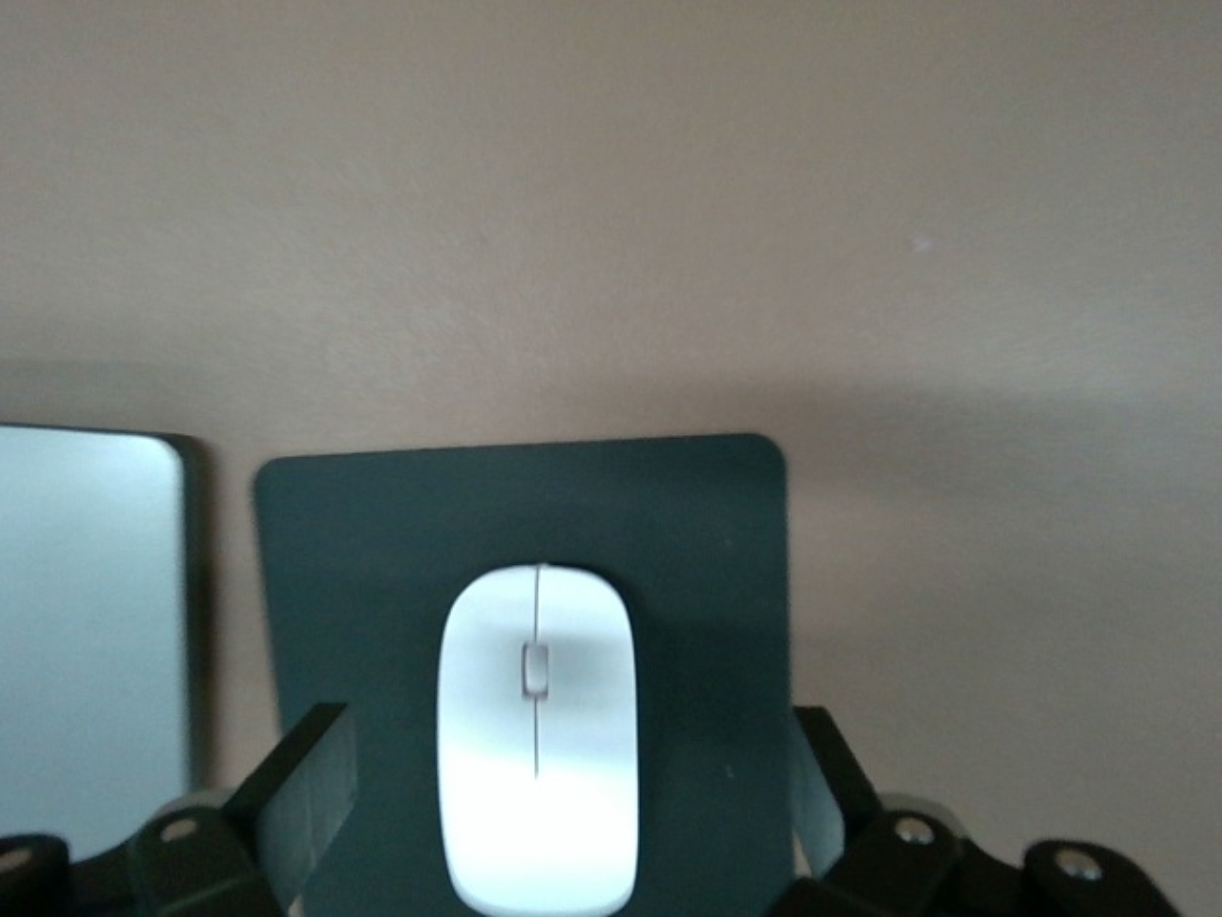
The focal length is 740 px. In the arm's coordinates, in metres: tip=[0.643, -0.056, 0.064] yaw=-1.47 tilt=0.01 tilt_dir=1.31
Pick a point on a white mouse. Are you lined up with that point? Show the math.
White mouse: pixel (539, 736)
Spot straight below the gripper: (584, 665)
Error right in the image: about -0.013 m
Error up in the image: about -0.022 m
Image right, in the arm's axes = (cos(yaw), sin(yaw)) = (cos(-1.47), sin(-1.47)) = (0.101, -0.995)
Image up, in the arm's axes = (-sin(yaw), cos(yaw)) = (0.995, 0.101)
Move = error right * image right + error up * image up = -0.013 * (0.101, -0.995) + (-0.022) * (0.995, 0.101) = (-0.023, 0.011) m
Goal = tip + move = (0.643, -0.056) + (-0.023, 0.011) = (0.620, -0.045) m
Distance to move = sqrt((-0.023)^2 + 0.011^2) = 0.025 m
Lined up (within 0.02 m)? 0.025 >= 0.02, so no
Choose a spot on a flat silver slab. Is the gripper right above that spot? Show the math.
Flat silver slab: pixel (84, 612)
Spot straight below the gripper: (584, 665)
Error right in the image: about -0.149 m
Error up in the image: about 0.017 m
Image right, in the arm's axes = (cos(yaw), sin(yaw)) = (cos(-1.47), sin(-1.47)) = (0.101, -0.995)
Image up, in the arm's axes = (-sin(yaw), cos(yaw)) = (0.995, 0.101)
Move = error right * image right + error up * image up = -0.149 * (0.101, -0.995) + 0.017 * (0.995, 0.101) = (0.002, 0.150) m
Goal = tip + move = (0.643, -0.056) + (0.002, 0.150) = (0.645, 0.094) m
Distance to move = sqrt(0.002^2 + 0.150^2) = 0.150 m
Lined up (within 0.02 m)? 0.150 >= 0.02, so no
